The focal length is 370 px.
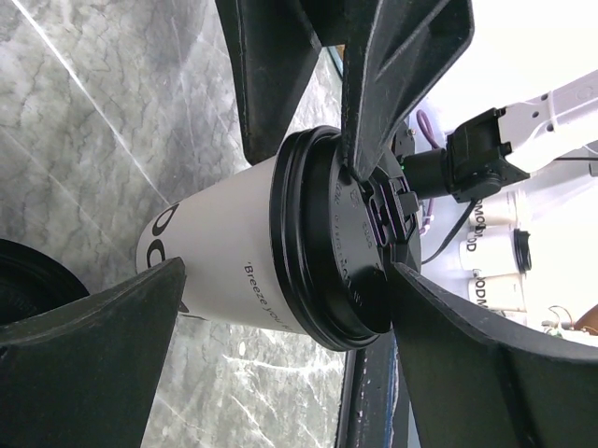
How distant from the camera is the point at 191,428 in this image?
0.199 meters

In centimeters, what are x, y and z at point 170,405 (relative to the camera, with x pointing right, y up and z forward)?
(-6.7, -9.5, 19.1)

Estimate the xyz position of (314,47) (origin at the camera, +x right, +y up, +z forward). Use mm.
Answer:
(8, 88, 178)

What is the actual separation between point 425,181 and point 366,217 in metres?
0.344

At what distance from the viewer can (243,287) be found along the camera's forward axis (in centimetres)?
13.5

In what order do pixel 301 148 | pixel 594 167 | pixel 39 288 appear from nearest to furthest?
pixel 301 148
pixel 39 288
pixel 594 167

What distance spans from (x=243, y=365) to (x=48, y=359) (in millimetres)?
179

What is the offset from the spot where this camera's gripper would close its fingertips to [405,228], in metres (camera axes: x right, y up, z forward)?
(0.054, 0.017, 0.015)

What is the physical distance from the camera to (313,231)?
117mm

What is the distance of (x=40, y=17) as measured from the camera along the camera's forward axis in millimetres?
166

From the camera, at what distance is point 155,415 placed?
18.4 cm

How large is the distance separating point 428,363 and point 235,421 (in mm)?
168

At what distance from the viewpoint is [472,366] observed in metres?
0.075

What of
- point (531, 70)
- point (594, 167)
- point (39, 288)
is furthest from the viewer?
point (594, 167)

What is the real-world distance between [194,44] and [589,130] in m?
0.352

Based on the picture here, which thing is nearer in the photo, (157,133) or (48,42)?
(48,42)

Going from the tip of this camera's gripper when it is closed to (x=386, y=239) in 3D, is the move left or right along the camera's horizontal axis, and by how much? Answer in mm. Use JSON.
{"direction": "right", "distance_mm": 43}

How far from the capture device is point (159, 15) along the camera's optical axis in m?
0.219

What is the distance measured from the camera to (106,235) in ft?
0.579

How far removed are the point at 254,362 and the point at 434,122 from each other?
2.113ft

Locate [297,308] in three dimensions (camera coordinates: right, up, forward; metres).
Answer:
(0.000, -0.026, 0.118)

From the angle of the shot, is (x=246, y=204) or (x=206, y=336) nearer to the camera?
(x=246, y=204)

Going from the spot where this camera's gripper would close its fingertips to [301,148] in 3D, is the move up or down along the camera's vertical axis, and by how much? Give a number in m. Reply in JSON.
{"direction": "up", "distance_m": 0.044}

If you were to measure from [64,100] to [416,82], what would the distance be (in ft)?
0.517

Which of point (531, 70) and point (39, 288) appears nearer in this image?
point (39, 288)

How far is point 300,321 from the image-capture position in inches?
4.77

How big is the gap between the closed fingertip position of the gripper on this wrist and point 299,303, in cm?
3.4
